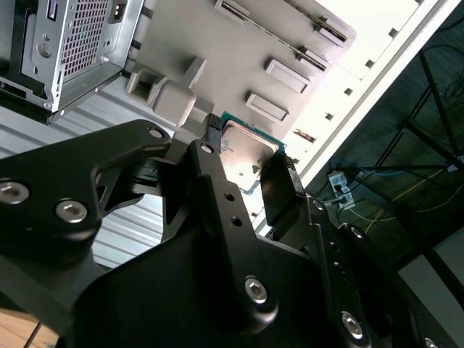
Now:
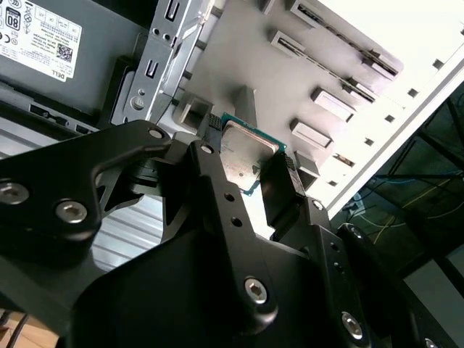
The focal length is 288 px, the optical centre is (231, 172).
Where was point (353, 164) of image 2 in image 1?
[314, 140]
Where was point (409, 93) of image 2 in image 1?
[366, 64]
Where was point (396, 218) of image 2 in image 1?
[386, 212]
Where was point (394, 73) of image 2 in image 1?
[344, 39]
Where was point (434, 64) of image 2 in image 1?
[390, 33]
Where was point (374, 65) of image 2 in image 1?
[322, 31]
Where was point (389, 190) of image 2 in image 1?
[377, 182]
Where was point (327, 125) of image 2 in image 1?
[282, 97]
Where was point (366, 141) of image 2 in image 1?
[326, 116]
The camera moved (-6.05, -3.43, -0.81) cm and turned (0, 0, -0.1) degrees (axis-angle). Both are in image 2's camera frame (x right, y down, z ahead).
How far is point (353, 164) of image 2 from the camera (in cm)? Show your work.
In image 1: (314, 140)
Lens distortion: small
Without the rotation = (314, 140) rotated by (0, 0, 0.1) degrees = (314, 140)
Disparity in x = 314 - 353 = -39 px
Pixels from centre = 314 - 231 = 83 px
Depth = (focal length × move right - pixels from centre × move ahead) / disparity = (288 × (-6.05) - 83 × (-0.81)) / (-39) = (-1742.4 - (-67.23)) / (-39) = -1675.17 / (-39) = 43.0 cm
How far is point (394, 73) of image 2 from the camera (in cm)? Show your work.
In image 1: (344, 39)
Lens distortion: small
Without the rotation = (344, 39) rotated by (0, 0, 0.1) degrees = (344, 39)
Disparity in x = 344 - 394 = -50 px
Pixels from centre = 344 - 231 = 113 px
Depth = (focal length × move right - pixels from centre × move ahead) / disparity = (288 × (-6.05) - 113 × (-0.81)) / (-50) = (-1742.4 - (-91.53)) / (-50) = -1650.87 / (-50) = 33.0 cm
